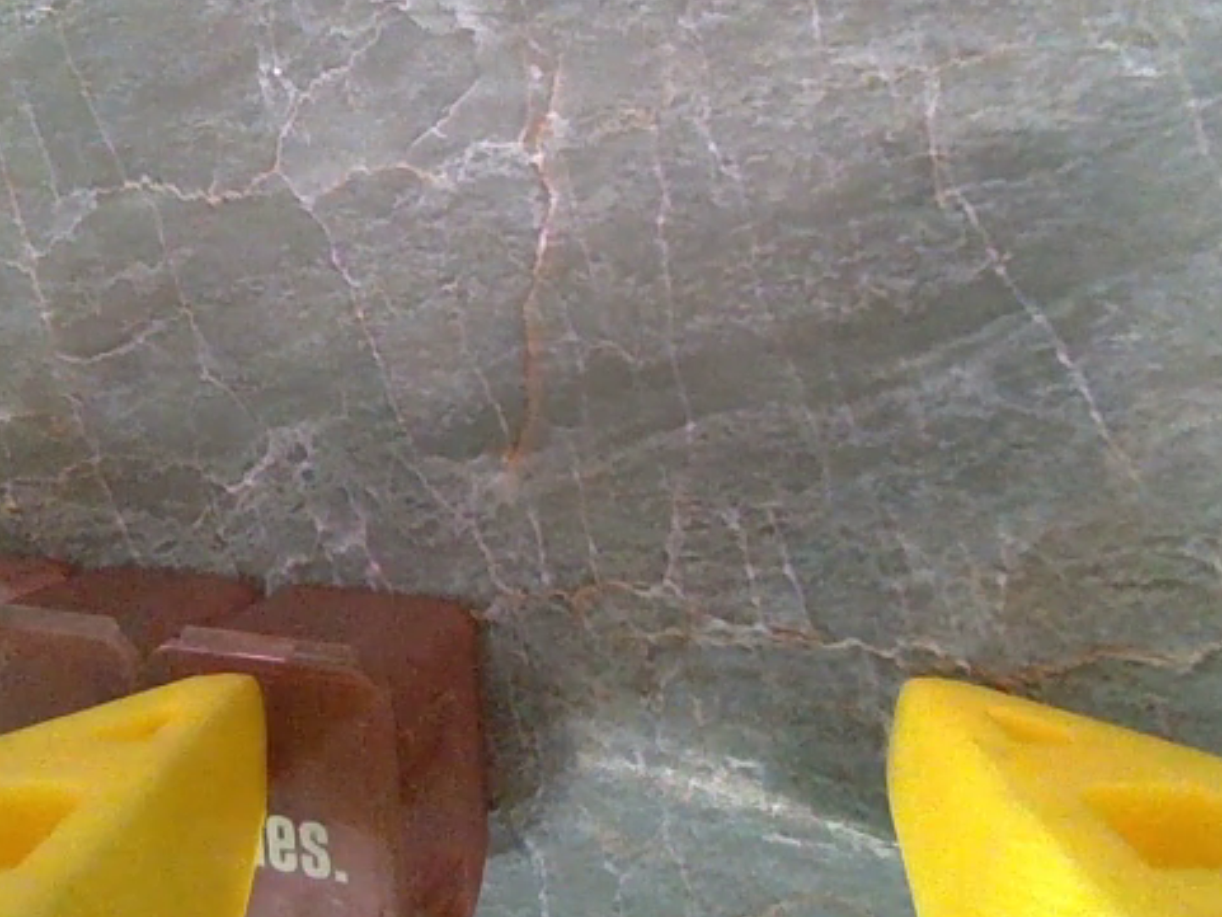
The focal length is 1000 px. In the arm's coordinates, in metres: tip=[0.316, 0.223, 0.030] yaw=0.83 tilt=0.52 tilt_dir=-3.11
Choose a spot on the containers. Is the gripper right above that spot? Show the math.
Containers: at (379, 742)
Going straight down, the gripper lands at: (629, 672)
Gap right in the image ≈ -0.016 m
Gap up in the image ≈ -0.001 m
Image right, in the arm's axes = (cos(yaw), sin(yaw)) = (cos(0.83), sin(0.83)) = (0.675, 0.738)
Image up, in the arm's axes = (-sin(yaw), cos(yaw)) = (-0.738, 0.675)
Move = gap right * image right + gap up * image up = -0.016 * (0.675, 0.738) + (-0.001) * (-0.738, 0.675) = (-0.010, -0.012) m
New position = tip + move = (0.316, 0.223) + (-0.010, -0.012) = (0.306, 0.211) m
Distance to move = sqrt((-0.010)^2 + (-0.012)^2) = 0.016 m
Lined up (within 0.02 m)? 0.016 < 0.02, so yes
